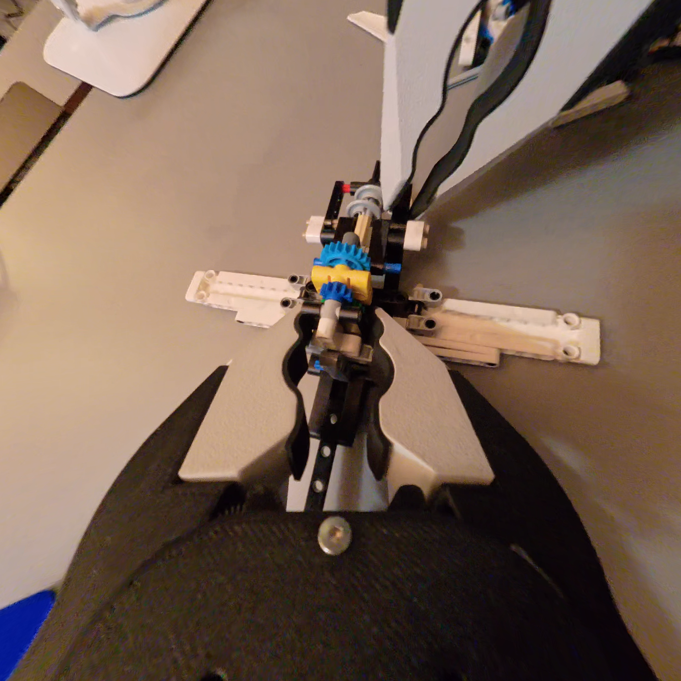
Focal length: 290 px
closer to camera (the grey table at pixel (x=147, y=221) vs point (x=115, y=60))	The grey table at pixel (x=147, y=221)
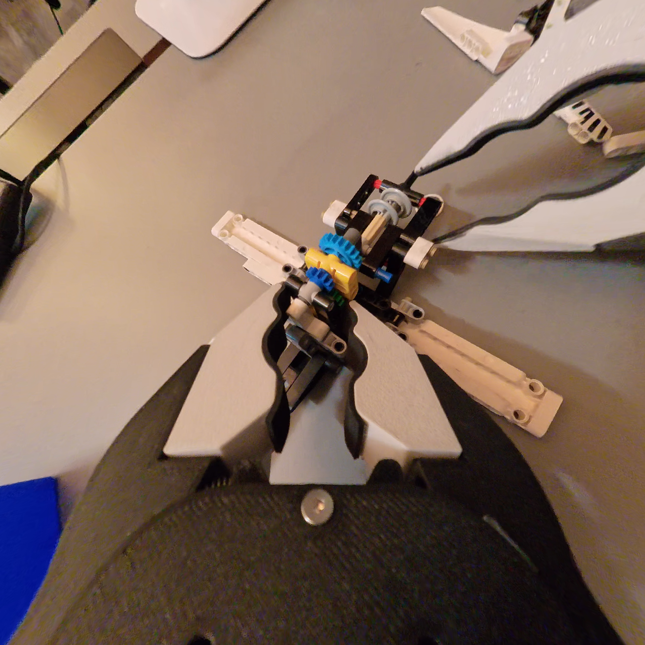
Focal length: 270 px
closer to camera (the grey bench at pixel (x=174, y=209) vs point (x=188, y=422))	Point (x=188, y=422)
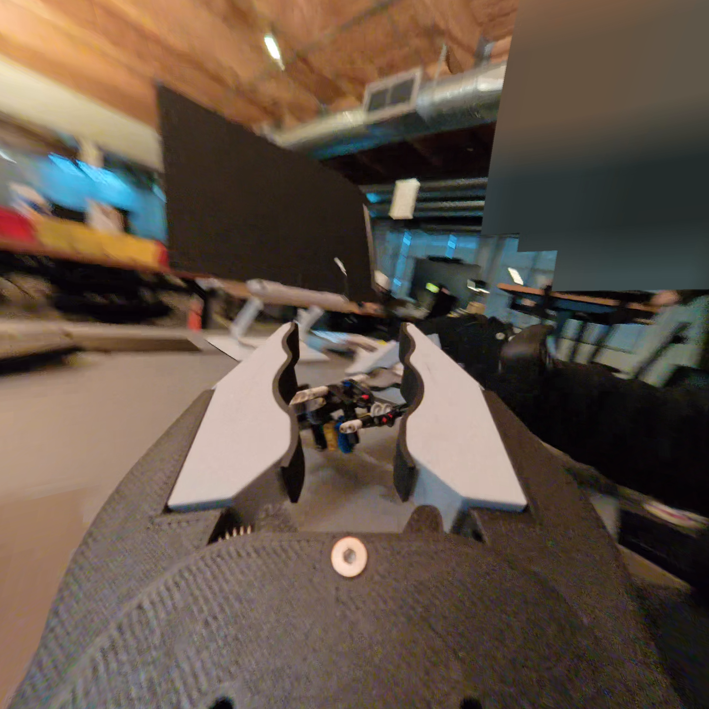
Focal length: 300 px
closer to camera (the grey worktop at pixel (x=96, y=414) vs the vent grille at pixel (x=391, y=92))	The grey worktop
